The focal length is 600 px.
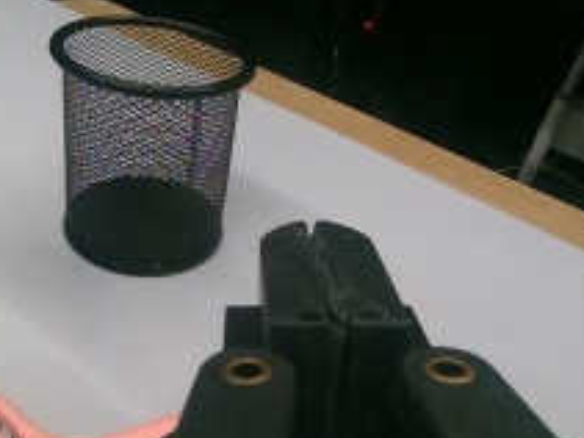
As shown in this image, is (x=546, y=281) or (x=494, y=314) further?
(x=546, y=281)

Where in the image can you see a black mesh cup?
(148,142)

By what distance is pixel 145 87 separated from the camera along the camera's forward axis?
0.765ft

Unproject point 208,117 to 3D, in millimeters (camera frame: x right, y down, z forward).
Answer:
(-36, -43, 255)

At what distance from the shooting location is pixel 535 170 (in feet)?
5.358

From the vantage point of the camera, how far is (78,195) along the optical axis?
27.8 cm

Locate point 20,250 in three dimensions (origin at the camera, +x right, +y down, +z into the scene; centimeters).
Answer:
(-13.2, 1.5, 28.5)

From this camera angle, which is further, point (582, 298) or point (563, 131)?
point (563, 131)

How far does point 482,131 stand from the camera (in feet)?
5.673

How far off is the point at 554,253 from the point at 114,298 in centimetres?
26.6

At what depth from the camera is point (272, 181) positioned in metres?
0.388

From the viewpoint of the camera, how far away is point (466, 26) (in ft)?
5.342

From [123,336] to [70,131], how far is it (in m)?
0.094

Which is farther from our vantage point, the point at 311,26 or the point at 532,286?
the point at 311,26

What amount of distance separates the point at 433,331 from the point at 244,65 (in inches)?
6.13

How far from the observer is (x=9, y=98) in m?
0.410

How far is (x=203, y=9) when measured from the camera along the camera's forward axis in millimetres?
1628

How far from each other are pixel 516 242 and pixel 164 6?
1.304m
